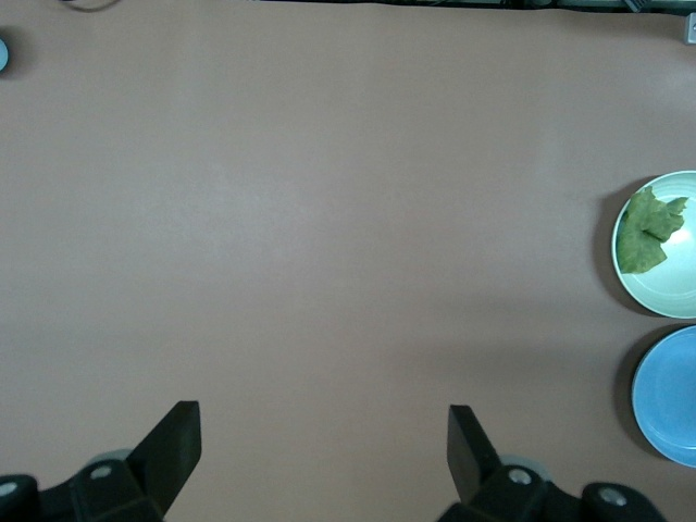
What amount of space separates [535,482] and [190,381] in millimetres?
588

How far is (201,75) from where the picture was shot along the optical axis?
0.595 m

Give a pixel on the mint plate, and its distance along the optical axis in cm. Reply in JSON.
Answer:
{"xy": [680, 299], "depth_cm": 57.2}

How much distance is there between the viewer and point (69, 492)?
0.337 feet

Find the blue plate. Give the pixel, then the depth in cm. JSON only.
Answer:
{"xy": [669, 397], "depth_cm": 58.1}

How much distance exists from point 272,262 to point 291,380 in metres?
0.170

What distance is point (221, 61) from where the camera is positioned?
0.594 metres

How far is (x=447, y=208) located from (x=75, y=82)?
56.2cm

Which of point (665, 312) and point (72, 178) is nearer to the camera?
point (665, 312)

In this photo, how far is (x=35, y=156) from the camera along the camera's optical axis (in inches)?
23.85

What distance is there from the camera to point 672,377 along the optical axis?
580mm

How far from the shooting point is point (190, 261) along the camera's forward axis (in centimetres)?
60.3

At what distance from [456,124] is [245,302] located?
0.389 metres

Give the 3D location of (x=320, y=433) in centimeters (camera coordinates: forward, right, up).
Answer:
(60.5, -4.5, -24.1)

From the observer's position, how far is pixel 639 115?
57.8 cm

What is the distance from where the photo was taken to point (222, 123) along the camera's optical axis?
596 mm

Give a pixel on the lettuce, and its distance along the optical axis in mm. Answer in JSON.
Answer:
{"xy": [650, 228], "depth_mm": 558}

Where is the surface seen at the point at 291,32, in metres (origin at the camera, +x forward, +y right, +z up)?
(0.589, -0.084, 0.329)
